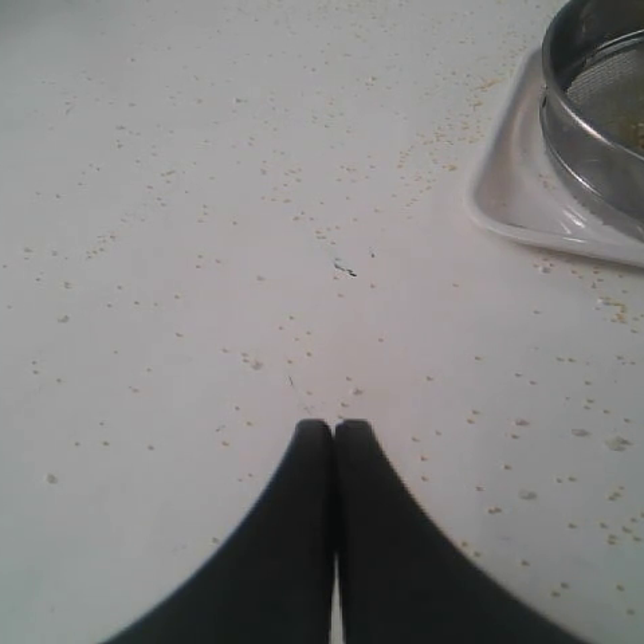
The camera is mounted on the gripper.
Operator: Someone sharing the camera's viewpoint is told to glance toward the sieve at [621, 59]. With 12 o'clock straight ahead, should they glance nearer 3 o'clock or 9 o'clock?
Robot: 3 o'clock
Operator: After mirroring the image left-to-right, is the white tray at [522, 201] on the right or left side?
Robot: left
